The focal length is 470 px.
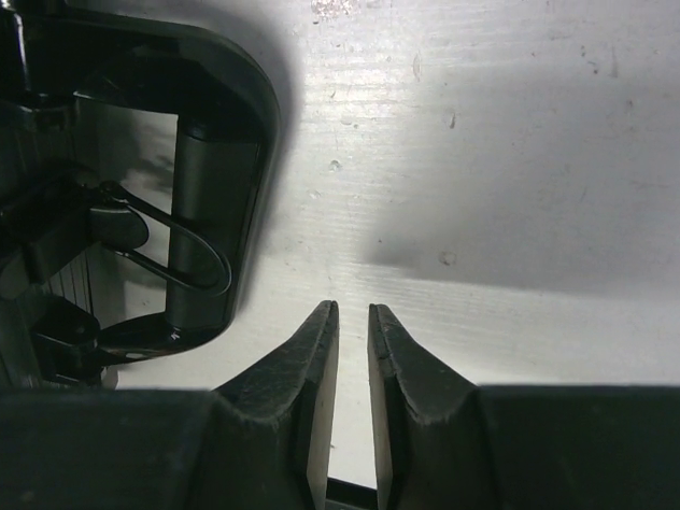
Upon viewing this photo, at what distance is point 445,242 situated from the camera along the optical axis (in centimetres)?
14.7

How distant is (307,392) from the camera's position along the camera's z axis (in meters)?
0.079

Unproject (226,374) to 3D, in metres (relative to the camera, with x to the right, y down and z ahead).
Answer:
(-0.058, 0.061, 0.242)

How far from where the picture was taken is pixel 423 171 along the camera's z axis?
0.442 feet

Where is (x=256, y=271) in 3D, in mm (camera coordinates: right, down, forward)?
(-32, 7, 185)

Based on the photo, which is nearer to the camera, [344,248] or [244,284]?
[344,248]

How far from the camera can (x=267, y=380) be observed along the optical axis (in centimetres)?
8.5

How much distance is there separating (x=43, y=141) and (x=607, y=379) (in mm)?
193

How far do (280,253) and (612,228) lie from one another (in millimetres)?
109

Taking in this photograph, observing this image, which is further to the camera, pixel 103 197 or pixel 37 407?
pixel 103 197

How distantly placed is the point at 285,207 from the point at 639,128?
10.5cm

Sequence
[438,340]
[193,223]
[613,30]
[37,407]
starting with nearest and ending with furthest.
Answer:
[37,407] → [613,30] → [193,223] → [438,340]

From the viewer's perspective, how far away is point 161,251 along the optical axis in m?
0.180

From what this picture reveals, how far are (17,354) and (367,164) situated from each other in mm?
135

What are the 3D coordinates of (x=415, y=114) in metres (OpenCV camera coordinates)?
(0.021, -0.038, 0.125)

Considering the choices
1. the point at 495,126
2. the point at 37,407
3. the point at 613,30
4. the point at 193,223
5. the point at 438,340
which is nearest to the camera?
the point at 37,407

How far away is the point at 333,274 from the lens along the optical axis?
0.173 m

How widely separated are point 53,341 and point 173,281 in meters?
0.051

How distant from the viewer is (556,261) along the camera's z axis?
0.452 ft

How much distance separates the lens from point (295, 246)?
0.170 m

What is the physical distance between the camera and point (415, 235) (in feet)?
0.490

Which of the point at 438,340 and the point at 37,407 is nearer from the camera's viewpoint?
the point at 37,407

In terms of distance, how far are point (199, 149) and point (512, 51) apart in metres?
0.083
